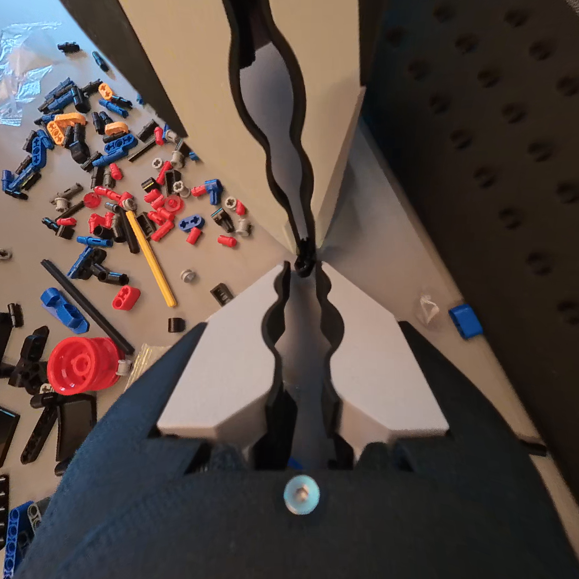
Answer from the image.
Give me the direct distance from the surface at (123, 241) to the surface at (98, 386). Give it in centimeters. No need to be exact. Approximately 9 centimeters.
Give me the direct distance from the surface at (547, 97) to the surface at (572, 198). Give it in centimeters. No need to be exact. Approximately 5 centimeters.
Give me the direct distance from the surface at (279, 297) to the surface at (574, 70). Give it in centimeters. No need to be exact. Approximately 16 centimeters.
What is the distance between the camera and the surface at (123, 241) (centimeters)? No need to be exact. Approximately 19 centimeters.
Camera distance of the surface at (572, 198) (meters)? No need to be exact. Approximately 0.11 meters.
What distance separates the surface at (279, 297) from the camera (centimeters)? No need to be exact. Approximately 11 centimeters.
